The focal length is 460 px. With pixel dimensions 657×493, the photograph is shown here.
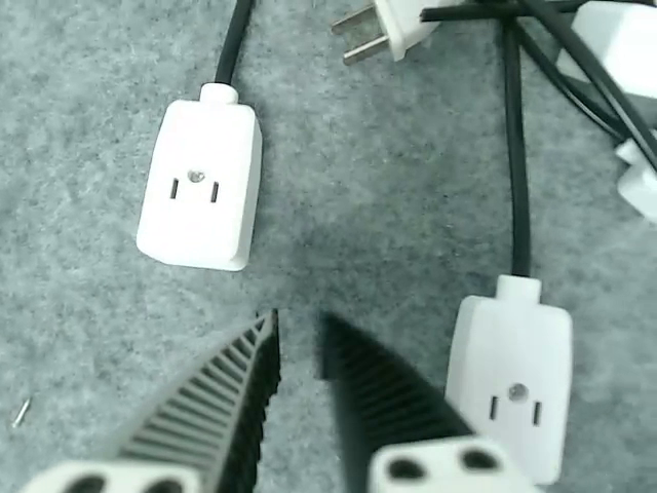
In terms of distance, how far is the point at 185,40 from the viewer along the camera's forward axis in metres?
0.160

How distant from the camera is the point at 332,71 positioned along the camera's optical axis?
0.157 m

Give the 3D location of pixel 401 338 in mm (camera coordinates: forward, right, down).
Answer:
(150, 24, 29)

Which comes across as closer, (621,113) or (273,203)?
(621,113)

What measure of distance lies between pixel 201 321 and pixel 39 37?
0.379 feet

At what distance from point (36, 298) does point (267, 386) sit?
0.317ft

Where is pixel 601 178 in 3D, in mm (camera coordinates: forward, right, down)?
(152, 89, -23)

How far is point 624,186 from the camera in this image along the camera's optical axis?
0.482ft

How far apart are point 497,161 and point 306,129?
64mm

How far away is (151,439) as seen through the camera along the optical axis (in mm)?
80

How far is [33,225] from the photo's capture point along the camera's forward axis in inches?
6.21

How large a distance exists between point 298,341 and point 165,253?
0.166 feet

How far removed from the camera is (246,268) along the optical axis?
154 millimetres

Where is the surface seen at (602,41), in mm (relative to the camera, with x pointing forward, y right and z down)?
(128, 76, -57)

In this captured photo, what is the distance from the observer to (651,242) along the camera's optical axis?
5.88 inches

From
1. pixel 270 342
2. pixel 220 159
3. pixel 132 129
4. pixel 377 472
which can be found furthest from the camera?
pixel 132 129

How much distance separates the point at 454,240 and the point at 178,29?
11.9cm

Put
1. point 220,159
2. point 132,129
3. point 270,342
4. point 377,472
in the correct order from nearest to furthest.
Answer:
point 377,472, point 270,342, point 220,159, point 132,129

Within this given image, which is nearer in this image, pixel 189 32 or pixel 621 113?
pixel 621 113

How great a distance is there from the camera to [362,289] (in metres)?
0.152

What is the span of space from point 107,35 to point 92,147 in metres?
0.040

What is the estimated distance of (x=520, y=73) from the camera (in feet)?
0.507

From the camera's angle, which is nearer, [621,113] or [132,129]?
[621,113]
